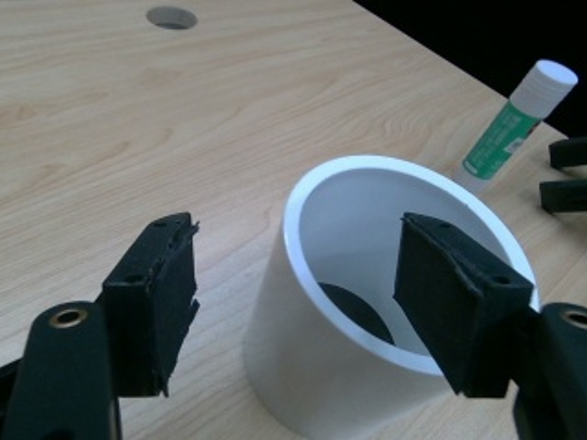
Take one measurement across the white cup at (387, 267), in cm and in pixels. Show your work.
Actual size ≈ 12.4 cm
Edges: (276, 417), (453, 181)
Size in pixels = √((453 - 276)² + (417 - 181)²) = 295 px
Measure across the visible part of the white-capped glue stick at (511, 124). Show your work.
Actual size ≈ 2.3 cm
Edges: (499, 113), (525, 136)
Size in pixels = √((525 - 499)² + (136 - 113)²) = 35 px
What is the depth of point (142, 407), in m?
0.172
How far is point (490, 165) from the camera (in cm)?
28.9
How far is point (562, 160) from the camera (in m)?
0.343
